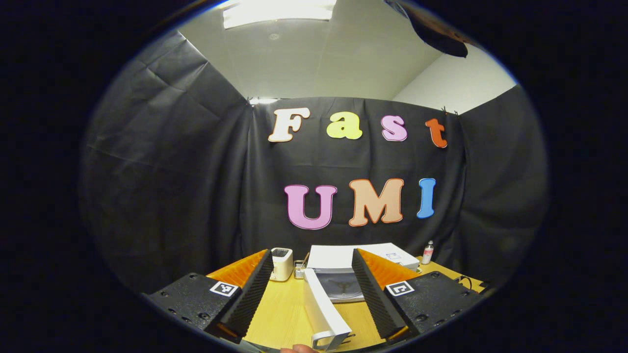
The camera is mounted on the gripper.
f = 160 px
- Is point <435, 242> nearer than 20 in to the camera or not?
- No
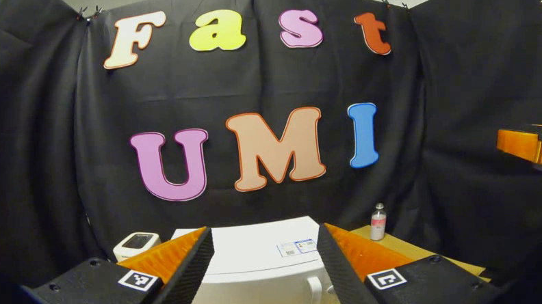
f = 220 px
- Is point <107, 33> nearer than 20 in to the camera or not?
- No
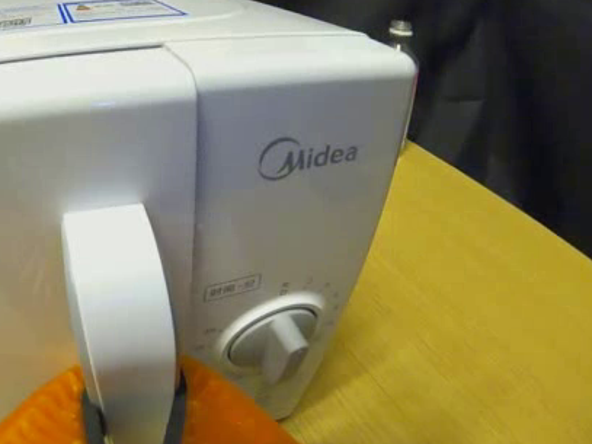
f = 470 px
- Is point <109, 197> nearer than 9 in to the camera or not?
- Yes
